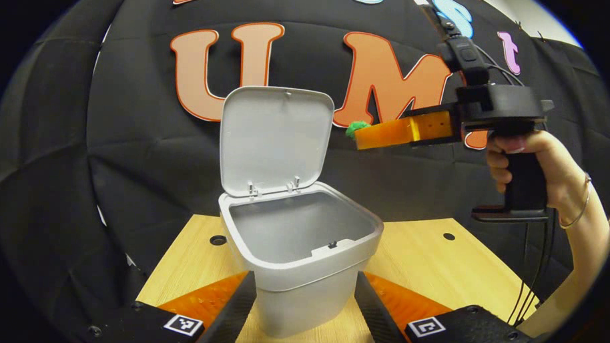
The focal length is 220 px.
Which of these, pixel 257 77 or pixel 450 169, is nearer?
pixel 257 77

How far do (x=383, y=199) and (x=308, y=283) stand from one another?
0.60m

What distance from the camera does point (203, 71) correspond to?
46.8 centimetres

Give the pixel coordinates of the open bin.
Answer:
(302, 255)

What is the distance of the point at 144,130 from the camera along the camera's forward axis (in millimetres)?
497

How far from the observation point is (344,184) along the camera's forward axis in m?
0.69

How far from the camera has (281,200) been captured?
0.42m

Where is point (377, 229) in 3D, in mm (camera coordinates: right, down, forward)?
(111, 100, 303)

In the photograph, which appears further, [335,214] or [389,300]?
[335,214]

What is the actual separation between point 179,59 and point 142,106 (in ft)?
0.61

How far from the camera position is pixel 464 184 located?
762 mm

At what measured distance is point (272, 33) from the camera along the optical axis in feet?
1.41

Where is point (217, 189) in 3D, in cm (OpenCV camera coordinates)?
(-29.7, 6.5, 68.0)

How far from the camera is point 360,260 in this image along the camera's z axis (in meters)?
0.29

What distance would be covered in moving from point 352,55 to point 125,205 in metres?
0.93

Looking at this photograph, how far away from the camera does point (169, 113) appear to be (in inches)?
20.05

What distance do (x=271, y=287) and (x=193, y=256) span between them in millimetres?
468

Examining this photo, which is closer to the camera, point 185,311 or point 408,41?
point 185,311
